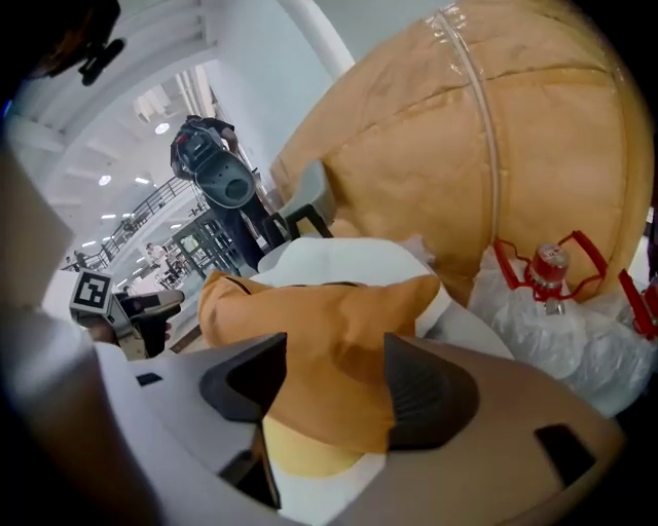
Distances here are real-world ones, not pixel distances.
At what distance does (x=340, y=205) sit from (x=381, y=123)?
1.529 ft

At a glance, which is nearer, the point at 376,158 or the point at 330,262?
the point at 330,262

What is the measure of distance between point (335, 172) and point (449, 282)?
685 mm

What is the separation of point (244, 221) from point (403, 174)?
120.6 centimetres

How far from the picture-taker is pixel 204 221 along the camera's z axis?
163.6 cm

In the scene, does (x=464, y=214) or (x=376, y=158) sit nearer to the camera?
(x=464, y=214)

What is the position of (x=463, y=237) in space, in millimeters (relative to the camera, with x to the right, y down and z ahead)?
(404, -65, 386)

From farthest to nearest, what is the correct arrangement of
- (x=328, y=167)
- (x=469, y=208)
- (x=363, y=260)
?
(x=328, y=167) → (x=469, y=208) → (x=363, y=260)

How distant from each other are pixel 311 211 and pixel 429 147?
42.2 cm

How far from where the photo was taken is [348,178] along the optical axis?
0.652 meters

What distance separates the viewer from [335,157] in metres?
0.628

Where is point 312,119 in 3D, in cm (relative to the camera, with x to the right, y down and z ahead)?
(-8.5, -64.7, 57.3)

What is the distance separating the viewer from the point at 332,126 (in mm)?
524

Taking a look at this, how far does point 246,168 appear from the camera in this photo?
3.029 feet

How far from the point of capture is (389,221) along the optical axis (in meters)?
0.610

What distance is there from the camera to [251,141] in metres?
1.419

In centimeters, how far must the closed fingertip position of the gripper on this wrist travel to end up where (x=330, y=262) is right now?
23.1

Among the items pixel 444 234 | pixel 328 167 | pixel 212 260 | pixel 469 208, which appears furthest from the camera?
pixel 212 260

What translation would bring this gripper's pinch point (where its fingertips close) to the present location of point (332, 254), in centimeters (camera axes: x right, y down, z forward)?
(1.2, -6.3, 22.6)

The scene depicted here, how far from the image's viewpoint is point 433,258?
0.476 m

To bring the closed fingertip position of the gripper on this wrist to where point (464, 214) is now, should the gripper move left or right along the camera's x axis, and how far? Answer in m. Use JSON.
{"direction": "right", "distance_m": 0.385}

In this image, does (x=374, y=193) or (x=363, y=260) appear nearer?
(x=363, y=260)

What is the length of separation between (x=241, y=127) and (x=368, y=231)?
6.964ft

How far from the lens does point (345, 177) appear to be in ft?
2.154

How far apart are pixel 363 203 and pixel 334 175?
20.9cm

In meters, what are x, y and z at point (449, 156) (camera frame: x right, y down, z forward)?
(0.307, -0.264, 0.297)
